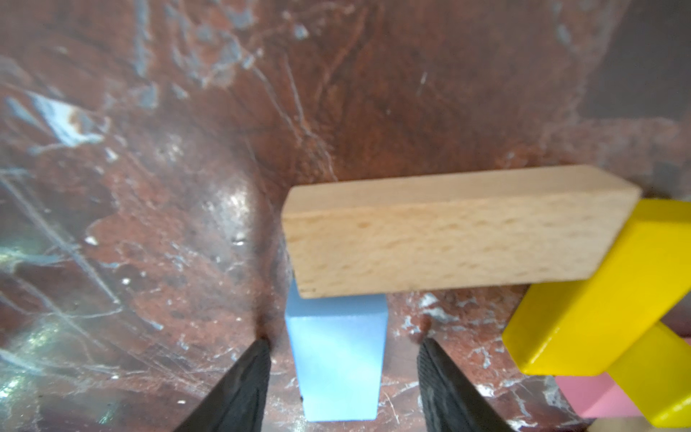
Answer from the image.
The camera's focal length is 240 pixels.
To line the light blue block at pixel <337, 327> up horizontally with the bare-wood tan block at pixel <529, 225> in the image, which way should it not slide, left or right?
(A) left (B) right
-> A
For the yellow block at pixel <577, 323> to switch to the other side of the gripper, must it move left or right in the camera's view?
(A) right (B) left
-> B
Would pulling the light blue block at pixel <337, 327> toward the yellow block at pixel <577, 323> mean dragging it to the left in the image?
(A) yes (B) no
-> B
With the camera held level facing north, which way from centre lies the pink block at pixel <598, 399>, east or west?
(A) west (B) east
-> B
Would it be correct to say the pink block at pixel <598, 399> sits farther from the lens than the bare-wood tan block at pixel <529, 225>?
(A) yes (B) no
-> A
